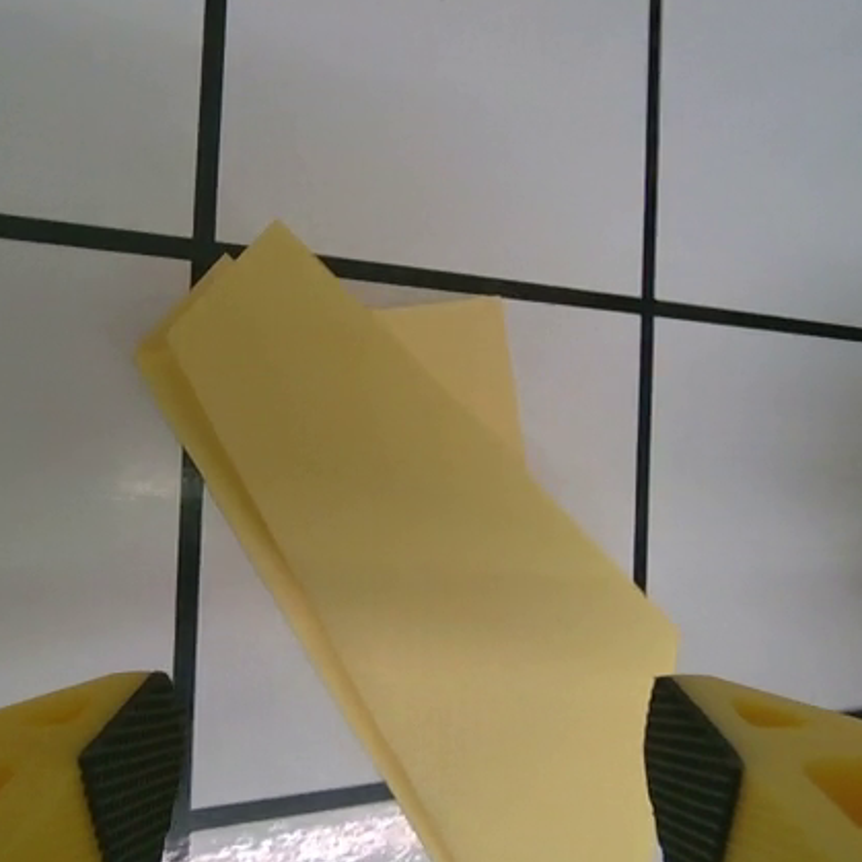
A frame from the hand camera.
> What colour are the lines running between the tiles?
Black or very dark
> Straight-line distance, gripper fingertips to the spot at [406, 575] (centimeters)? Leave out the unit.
6.0
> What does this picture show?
Flat yellow pieces overlap on a pale tiled surface with dark grid lines, with two yellow gripper fingers with dark pads at the lower edges.
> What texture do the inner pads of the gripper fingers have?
The pads are covered in fine parallel ridges.
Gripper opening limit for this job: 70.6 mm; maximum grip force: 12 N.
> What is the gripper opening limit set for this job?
70.6 mm
